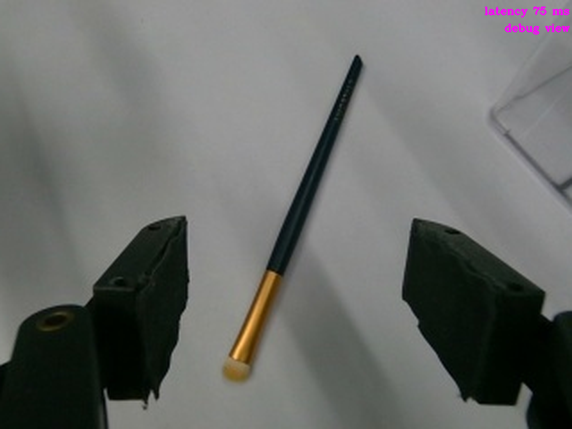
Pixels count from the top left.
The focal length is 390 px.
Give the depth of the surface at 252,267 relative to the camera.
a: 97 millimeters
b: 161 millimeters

b

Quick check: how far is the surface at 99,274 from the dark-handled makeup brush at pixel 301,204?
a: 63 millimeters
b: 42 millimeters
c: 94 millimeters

c

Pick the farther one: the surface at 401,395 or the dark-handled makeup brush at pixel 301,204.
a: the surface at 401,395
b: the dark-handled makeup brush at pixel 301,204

b

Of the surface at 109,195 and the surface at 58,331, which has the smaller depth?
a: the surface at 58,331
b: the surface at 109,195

a

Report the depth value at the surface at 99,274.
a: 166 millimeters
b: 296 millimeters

a

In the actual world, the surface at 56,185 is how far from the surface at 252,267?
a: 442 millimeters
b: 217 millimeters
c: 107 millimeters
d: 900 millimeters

c

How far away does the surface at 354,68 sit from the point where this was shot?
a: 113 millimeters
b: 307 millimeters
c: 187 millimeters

c

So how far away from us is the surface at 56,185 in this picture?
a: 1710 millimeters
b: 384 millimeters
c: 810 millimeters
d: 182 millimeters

d

